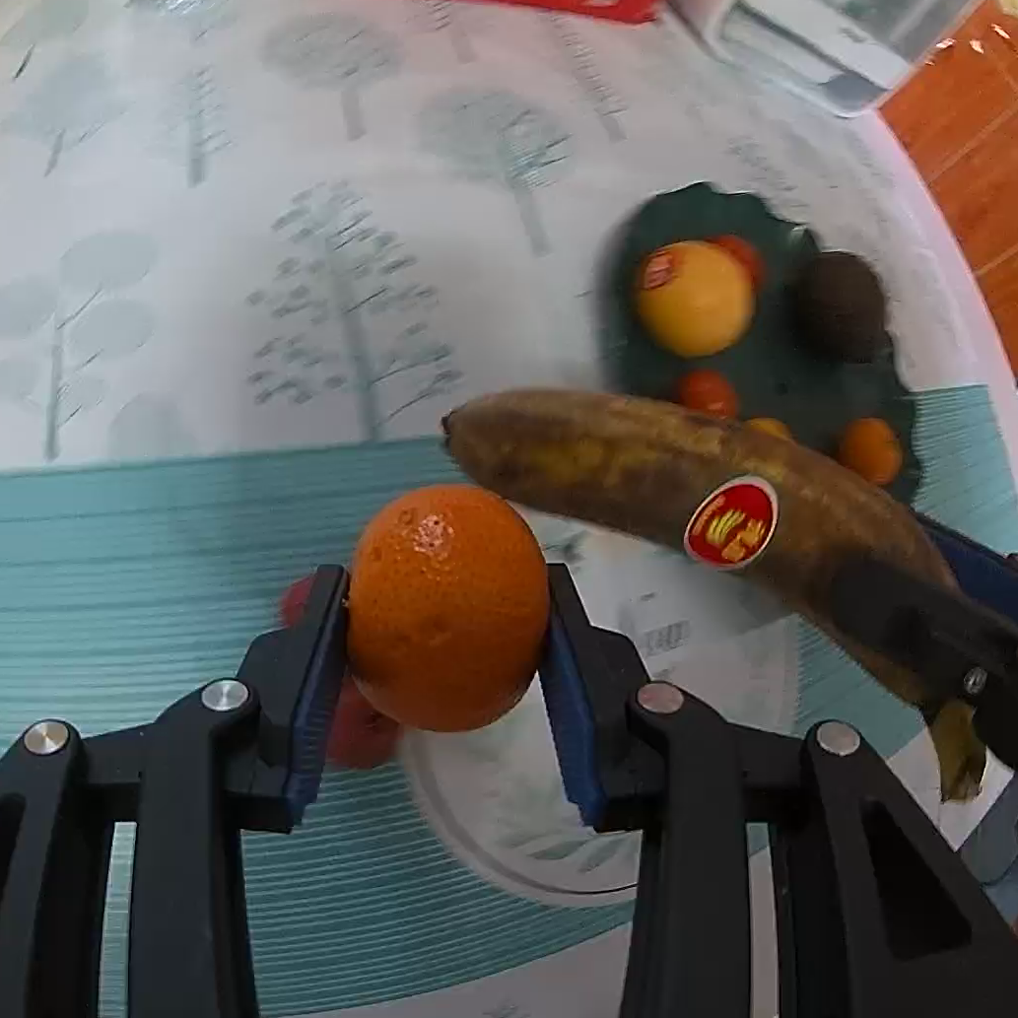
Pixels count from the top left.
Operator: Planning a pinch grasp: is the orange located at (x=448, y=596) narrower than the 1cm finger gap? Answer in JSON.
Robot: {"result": false}
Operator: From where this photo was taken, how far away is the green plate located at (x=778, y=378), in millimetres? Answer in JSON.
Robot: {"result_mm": 298}
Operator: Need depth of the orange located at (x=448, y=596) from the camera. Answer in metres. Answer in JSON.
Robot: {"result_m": 0.096}
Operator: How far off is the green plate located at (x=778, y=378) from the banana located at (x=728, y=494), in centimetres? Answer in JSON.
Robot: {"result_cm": 22.2}
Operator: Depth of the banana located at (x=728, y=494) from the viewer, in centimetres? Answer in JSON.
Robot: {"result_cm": 12.2}
